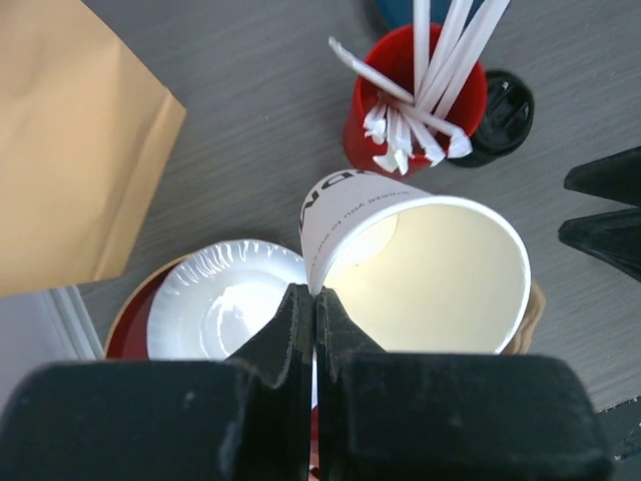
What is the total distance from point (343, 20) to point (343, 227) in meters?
0.41

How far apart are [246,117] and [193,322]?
24.2cm

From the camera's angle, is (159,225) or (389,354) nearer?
(389,354)

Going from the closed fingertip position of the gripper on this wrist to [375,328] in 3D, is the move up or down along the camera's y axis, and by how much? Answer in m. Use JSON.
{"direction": "down", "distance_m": 0.025}

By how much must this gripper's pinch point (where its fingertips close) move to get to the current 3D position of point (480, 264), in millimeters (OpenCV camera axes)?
(72, -9, 20)

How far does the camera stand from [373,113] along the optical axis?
0.31 meters

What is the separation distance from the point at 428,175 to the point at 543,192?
14.0 cm

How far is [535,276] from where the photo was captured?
18.40 inches

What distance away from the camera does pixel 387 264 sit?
8.94 inches

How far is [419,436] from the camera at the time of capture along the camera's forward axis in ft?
0.10

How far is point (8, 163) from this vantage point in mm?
254

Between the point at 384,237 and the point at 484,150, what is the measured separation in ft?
0.77

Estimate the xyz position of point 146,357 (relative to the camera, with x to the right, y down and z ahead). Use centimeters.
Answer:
(-20.3, 13.3, 45.5)

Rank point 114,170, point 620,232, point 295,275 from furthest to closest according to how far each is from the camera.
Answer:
point 295,275 > point 114,170 > point 620,232

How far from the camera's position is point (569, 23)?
0.46 m

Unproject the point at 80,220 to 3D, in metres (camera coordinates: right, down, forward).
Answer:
(-0.208, -0.019, 0.337)

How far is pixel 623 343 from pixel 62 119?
2.029ft

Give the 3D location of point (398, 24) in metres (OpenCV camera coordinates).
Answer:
(0.085, -0.243, 0.435)

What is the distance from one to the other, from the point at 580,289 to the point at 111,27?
25.09 inches

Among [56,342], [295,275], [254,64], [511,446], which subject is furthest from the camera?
[56,342]

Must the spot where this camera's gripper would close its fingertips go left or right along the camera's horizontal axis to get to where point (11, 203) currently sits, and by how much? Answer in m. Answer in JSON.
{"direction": "left", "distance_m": 0.209}

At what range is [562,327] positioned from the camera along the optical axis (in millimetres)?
468

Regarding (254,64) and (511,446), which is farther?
(254,64)

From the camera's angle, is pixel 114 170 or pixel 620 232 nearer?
pixel 620 232

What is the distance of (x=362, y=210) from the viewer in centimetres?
14.2

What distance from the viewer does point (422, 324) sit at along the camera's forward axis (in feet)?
0.62

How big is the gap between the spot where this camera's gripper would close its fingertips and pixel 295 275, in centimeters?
27.4
